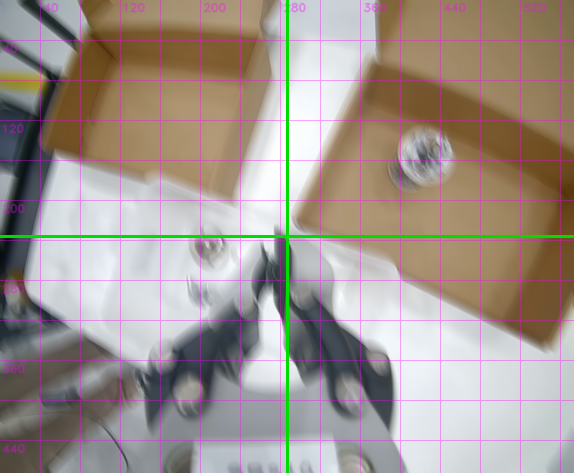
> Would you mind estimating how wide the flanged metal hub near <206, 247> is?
2.0 inches.
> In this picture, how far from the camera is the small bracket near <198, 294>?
12.8 inches.
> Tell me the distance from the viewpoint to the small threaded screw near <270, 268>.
4.8 inches.
